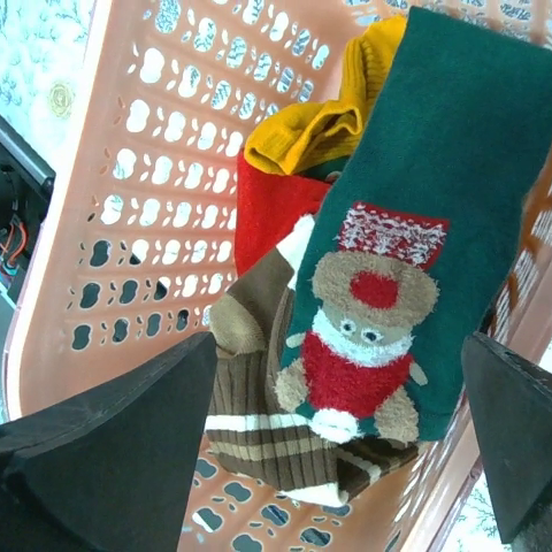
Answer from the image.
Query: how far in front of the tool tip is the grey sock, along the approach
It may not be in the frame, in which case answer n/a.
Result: n/a
Query: How far away is the mustard sock from the hand's fingertips? It may not be in the frame, in which case answer n/a.
Result: 5.6 inches
Query: Where in the image can you see a brown-and-white striped sock? It may not be in the frame, in which case answer n/a.
Result: 270,406
Query: Where in the image do you see a dark teal sock, and how far from the camera (in inches)? It may not be in the frame, in which case answer n/a.
Result: 459,173, 7.6 inches
